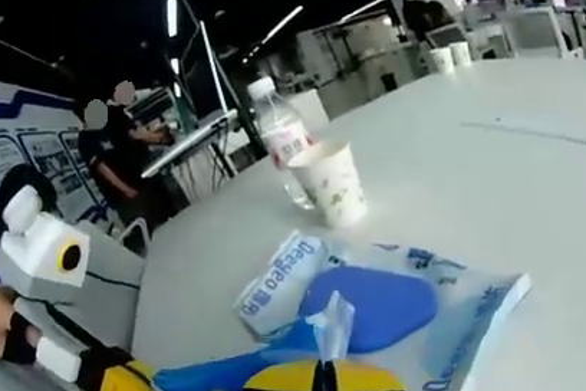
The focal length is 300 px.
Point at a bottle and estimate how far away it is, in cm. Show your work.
Pixel: (280, 127)
Opposite edges: (267, 152), (307, 132)
Size in pixels = sqrt((307 - 267)**2 + (152 - 132)**2) = 45 px
Physical size ~ 5.4 cm
Distance = focal length * physical size / size in pixels = 300 * 5.4 / 45 = 36.0 cm
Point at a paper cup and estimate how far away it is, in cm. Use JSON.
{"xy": [325, 171], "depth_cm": 29.0}
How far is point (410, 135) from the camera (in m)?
0.483
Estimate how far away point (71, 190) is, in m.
2.338
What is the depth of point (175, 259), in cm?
46.4
